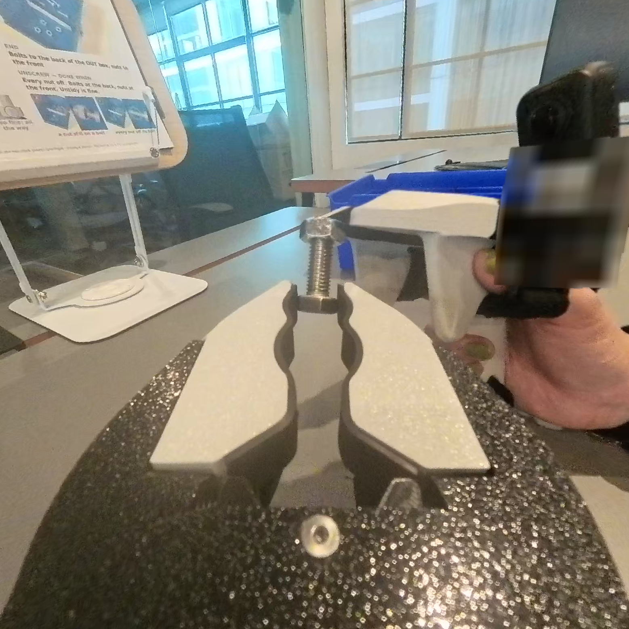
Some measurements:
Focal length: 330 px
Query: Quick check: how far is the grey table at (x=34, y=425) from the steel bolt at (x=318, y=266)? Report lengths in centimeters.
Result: 25.2 centimeters
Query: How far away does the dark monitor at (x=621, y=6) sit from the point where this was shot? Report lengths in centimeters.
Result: 173.3 centimeters
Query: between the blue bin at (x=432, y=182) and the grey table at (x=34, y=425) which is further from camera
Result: the blue bin
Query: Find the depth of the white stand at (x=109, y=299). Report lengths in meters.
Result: 0.410 meters
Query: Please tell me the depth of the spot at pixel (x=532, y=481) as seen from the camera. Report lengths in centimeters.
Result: 6.1 centimeters
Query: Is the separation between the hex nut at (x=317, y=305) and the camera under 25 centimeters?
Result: yes
